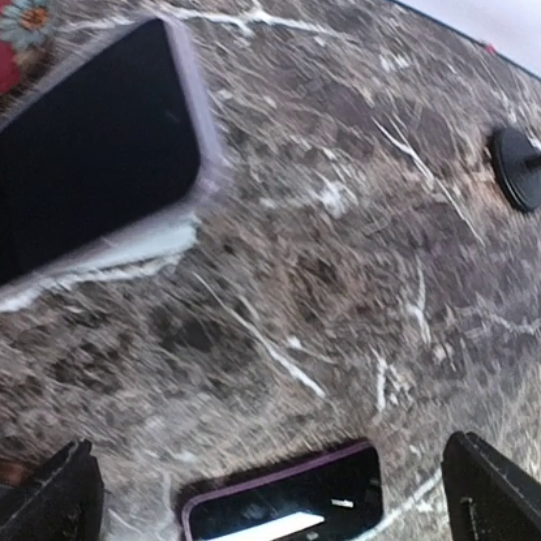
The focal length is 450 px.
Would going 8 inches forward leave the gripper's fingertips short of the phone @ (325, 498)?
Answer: no
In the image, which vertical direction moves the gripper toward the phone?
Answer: down
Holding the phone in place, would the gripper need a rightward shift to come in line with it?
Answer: yes
